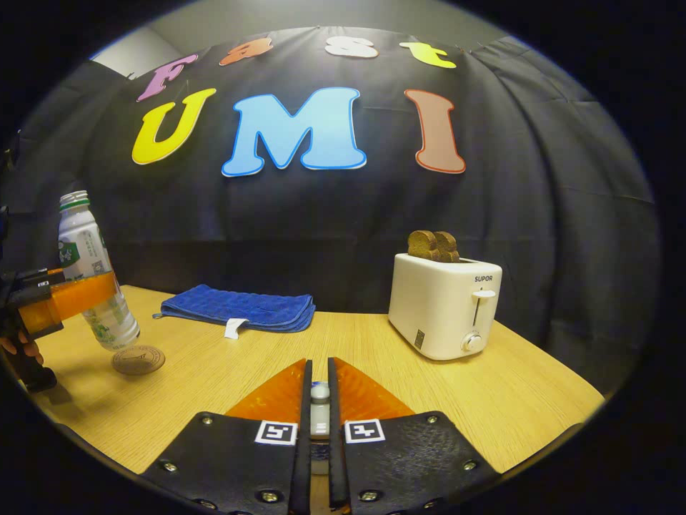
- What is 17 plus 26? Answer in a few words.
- It is 43.
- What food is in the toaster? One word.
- Bread
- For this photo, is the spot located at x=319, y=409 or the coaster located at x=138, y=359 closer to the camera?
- The spot located at x=319, y=409
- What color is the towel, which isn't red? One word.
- Blue
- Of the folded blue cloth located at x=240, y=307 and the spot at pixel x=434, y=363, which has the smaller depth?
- The spot at pixel x=434, y=363
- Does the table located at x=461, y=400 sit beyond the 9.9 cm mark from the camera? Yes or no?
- Yes
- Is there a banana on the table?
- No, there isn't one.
